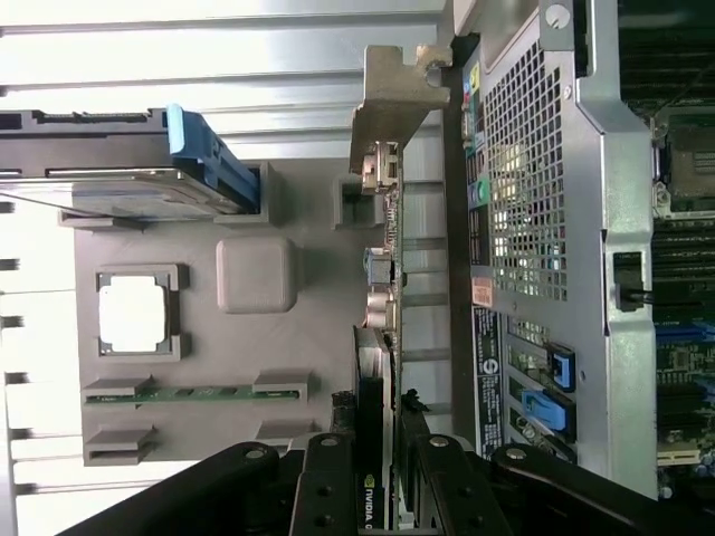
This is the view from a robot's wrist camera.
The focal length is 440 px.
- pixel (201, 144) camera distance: 15.5 centimeters
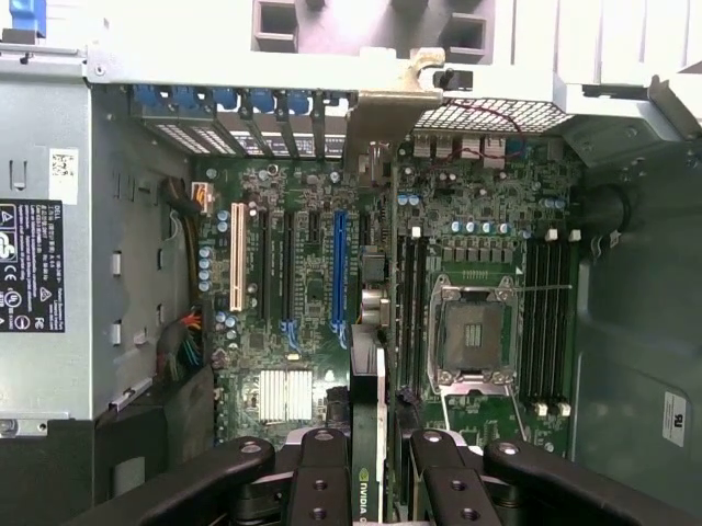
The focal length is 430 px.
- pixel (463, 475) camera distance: 8.6 centimeters
